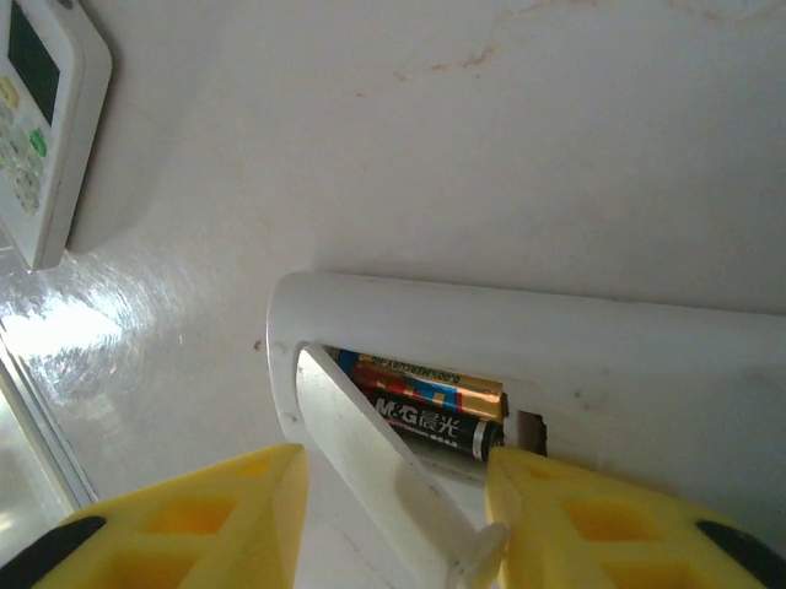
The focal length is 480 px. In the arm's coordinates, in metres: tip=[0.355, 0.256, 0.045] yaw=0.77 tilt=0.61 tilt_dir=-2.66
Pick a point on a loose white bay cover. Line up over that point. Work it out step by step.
Loose white bay cover: pixel (369, 468)
Spot straight below the gripper: (397, 466)
Offset right in the image ≈ -0.006 m
Offset up in the image ≈ -0.002 m
Image right, in the arm's axes = (cos(yaw), sin(yaw)) = (cos(0.77), sin(0.77)) = (0.718, 0.696)
Image up, in the arm's axes = (-sin(yaw), cos(yaw)) = (-0.696, 0.718)
Move = offset right × image right + offset up × image up = -0.006 × (0.718, 0.696) + (-0.002) × (-0.696, 0.718) = (-0.003, -0.006) m
Goal = tip + move = (0.355, 0.256) + (-0.003, -0.006) = (0.352, 0.250) m
Length of the move = √((-0.003)² + (-0.006)²) = 0.007 m
Already lined up (within 0.02 m)? 0.007 < 0.02, so yes
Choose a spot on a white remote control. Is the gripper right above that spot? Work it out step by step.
White remote control: pixel (515, 333)
Spot straight below the gripper: (397, 466)
Offset right in the image ≈ 0.017 m
Offset up in the image ≈ 0.028 m
Image right, in the arm's axes = (cos(yaw), sin(yaw)) = (cos(0.77), sin(0.77)) = (0.718, 0.696)
Image up, in the arm's axes = (-sin(yaw), cos(yaw)) = (-0.696, 0.718)
Move = offset right × image right + offset up × image up = 0.017 × (0.718, 0.696) + 0.028 × (-0.696, 0.718) = (-0.007, 0.032) m
Goal = tip + move = (0.355, 0.256) + (-0.007, 0.032) = (0.348, 0.288) m
Length of the move = √((-0.007)² + 0.032²) = 0.033 m
Lined up (within 0.02 m)? 0.033 ≥ 0.02, so no
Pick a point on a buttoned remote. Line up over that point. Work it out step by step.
Buttoned remote: pixel (44, 112)
Spot straight below the gripper: (397, 466)
Offset right in the image ≈ -0.169 m
Offset up in the image ≈ 0.072 m
Image right, in the arm's axes = (cos(yaw), sin(yaw)) = (cos(0.77), sin(0.77)) = (0.718, 0.696)
Image up, in the arm's axes = (-sin(yaw), cos(yaw)) = (-0.696, 0.718)
Move = offset right × image right + offset up × image up = -0.169 × (0.718, 0.696) + 0.072 × (-0.696, 0.718) = (-0.171, -0.066) m
Goal = tip + move = (0.355, 0.256) + (-0.171, -0.066) = (0.184, 0.190) m
Length of the move = √((-0.171)² + (-0.066)²) = 0.183 m
Already lined up (within 0.02 m)? 0.183 ≥ 0.02, so no
